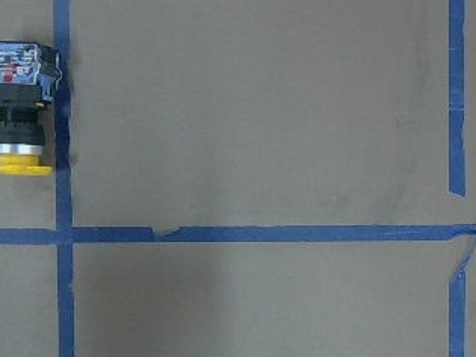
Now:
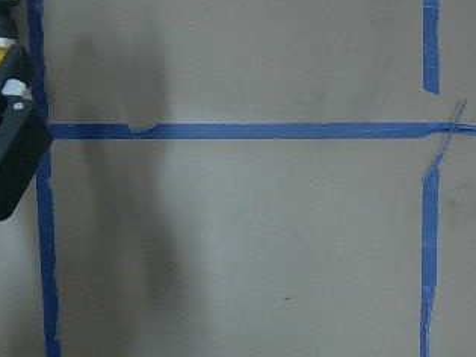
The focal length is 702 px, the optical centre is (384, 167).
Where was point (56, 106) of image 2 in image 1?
[81, 210]
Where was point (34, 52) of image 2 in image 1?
[59, 157]
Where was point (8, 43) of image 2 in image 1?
[34, 149]
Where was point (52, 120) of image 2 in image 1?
[76, 224]
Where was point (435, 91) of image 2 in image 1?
[461, 193]
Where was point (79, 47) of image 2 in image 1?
[104, 151]
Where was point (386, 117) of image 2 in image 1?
[411, 219]
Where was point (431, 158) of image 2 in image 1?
[457, 260]
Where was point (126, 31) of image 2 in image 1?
[151, 134]
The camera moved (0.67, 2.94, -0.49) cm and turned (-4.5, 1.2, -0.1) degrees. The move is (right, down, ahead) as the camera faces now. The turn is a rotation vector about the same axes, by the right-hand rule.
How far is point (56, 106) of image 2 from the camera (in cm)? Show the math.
Match in image 1: (81, 210)
Lens distortion: small
Corrected for the turn = (81, 210) rotated by (4.5, -1.2, 0.1) degrees = (64, 154)
Parallax in y = 154 - 106 = 48 px
Pixels from centre = 154 - 167 = -13 px
Depth = (focal length * move down - pixels from centre * move ahead) / parallax = (702 * 2.94 - (-13) * (-0.49)) / 48 = (2063.88 - 6.37) / 48 = 2057.51 / 48 = 42.9 cm
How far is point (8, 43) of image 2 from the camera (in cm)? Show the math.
Match in image 1: (34, 149)
Lens distortion: small
Corrected for the turn = (34, 149) rotated by (4.5, -1.2, 0.1) degrees = (14, 92)
Parallax in y = 92 - 43 = 49 px
Pixels from centre = 92 - 167 = -75 px
Depth = (focal length * move down - pixels from centre * move ahead) / parallax = (702 * 2.94 - (-75) * (-0.49)) / 49 = (2063.88 - 36.75) / 49 = 2027.13 / 49 = 41.4 cm
